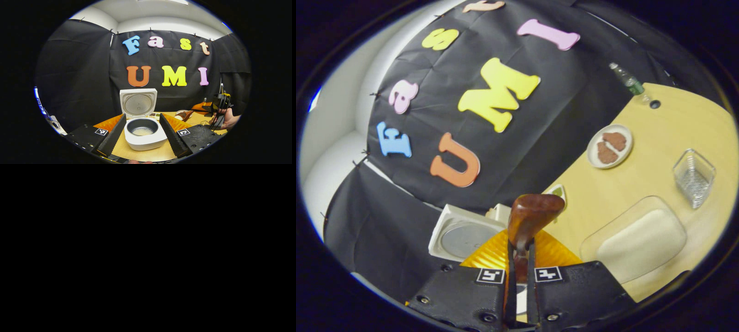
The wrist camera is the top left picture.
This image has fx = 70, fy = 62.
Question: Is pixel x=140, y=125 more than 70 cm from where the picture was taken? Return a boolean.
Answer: false

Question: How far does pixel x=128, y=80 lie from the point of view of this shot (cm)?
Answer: I'd say 91.4 cm.

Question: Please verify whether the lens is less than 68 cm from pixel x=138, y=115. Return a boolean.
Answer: true

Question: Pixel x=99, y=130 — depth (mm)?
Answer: Maybe 60 mm.

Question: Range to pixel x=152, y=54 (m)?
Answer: I'd estimate 0.883 m.

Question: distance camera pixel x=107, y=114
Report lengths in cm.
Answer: Looks like 80.3 cm.

